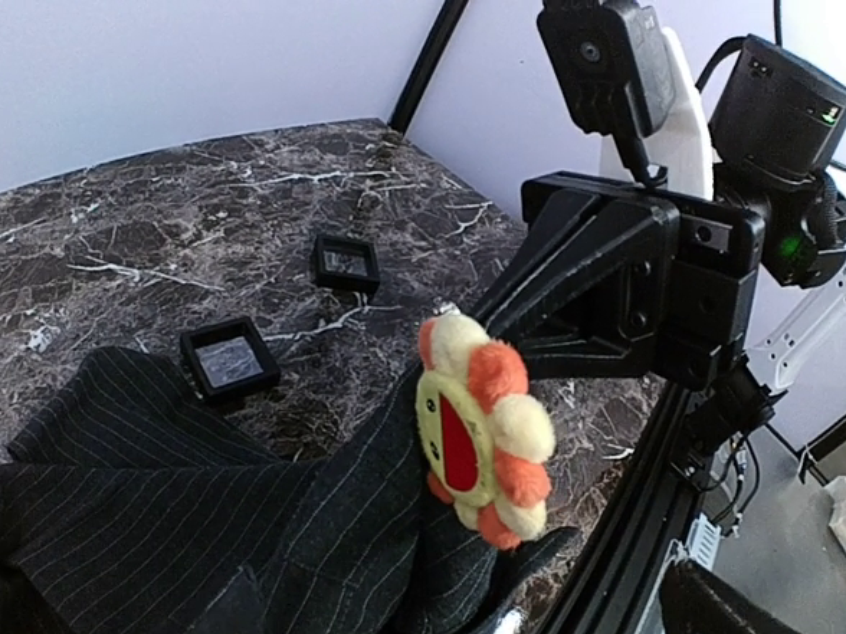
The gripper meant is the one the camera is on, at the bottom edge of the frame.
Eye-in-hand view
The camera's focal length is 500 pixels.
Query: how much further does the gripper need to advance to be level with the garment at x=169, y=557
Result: 4.2 in
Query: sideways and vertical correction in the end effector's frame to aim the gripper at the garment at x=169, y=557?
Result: left 6.6 in / down 5.1 in
